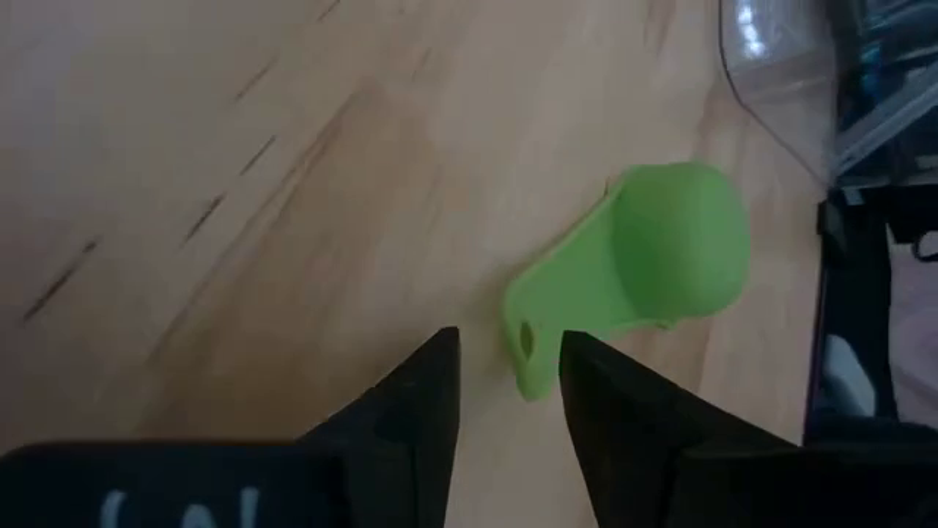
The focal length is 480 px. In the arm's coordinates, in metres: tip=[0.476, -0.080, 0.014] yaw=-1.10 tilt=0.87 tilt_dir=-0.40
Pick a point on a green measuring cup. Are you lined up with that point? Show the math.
Green measuring cup: pixel (647, 266)
Spot straight below the gripper: (467, 351)
Gap right in the image ≈ 0.066 m
Gap up in the image ≈ 0.028 m
Image right, in the arm's axes = (cos(yaw), sin(yaw)) = (cos(-1.10), sin(-1.10)) = (0.454, -0.891)
Image up, in the arm's axes = (-sin(yaw), cos(yaw)) = (0.891, 0.454)
Move = gap right × image right + gap up × image up = 0.066 × (0.454, -0.891) + 0.028 × (0.891, 0.454) = (0.055, -0.046) m
Target = tip + move = (0.476, -0.080) + (0.055, -0.046) = (0.531, -0.126) m
Distance to move = √(0.055² + (-0.046)²) = 0.072 m
Lined up (within 0.02 m)? 0.072 ≥ 0.02, so no
